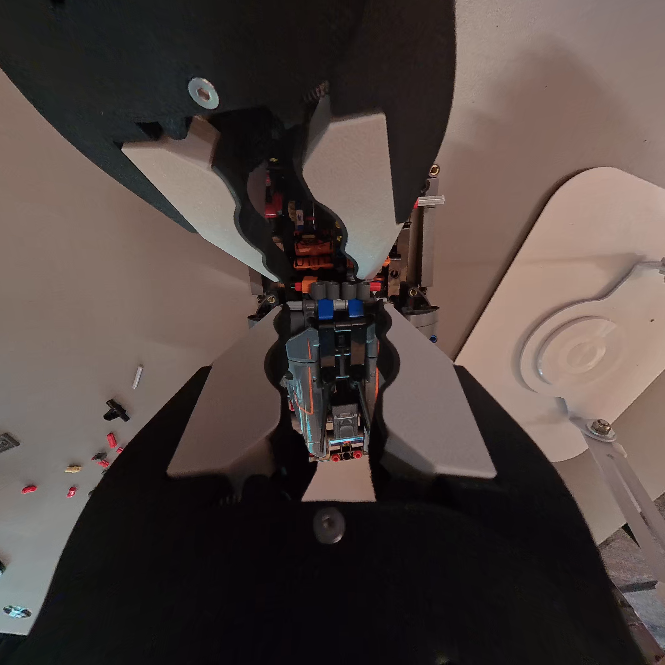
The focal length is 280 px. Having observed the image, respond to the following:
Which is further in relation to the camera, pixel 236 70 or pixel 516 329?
pixel 516 329

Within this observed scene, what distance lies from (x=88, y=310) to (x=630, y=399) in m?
0.45

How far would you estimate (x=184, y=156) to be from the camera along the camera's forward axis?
3.09 inches

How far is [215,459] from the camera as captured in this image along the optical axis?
64mm

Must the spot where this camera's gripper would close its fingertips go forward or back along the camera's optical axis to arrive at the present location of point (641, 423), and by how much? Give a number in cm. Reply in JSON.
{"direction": "forward", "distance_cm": 10.9}

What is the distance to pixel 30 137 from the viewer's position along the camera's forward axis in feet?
0.54

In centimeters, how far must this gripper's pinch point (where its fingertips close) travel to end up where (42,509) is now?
40.8

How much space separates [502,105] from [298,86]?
0.17m

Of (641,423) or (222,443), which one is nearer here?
(222,443)

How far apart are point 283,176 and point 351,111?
9.2cm

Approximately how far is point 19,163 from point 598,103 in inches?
13.47

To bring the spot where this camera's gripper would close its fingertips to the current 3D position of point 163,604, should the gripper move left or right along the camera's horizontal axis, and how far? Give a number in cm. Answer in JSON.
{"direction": "left", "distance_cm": 2.5}

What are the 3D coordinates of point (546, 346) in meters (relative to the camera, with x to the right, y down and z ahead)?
(0.163, 0.010, 0.212)

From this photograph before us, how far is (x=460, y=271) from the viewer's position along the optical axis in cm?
20.0

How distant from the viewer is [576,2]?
0.14m

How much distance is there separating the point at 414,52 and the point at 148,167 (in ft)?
0.25

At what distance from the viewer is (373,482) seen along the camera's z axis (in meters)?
0.29

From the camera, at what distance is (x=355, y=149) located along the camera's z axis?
0.233 feet

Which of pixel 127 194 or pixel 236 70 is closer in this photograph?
pixel 236 70

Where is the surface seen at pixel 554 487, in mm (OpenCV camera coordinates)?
(47, 33, 59)

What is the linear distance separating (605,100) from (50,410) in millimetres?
461

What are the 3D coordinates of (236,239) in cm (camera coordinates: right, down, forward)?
(-3.9, -3.8, 11.4)

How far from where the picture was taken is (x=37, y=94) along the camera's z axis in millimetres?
64

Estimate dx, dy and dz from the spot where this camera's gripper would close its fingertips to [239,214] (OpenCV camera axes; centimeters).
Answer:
(-3.4, -2.7, -5.2)

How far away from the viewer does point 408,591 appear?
0.04 metres

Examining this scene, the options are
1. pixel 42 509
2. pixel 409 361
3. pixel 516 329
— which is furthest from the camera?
pixel 42 509

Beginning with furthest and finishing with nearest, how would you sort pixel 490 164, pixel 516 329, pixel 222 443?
pixel 516 329 → pixel 490 164 → pixel 222 443
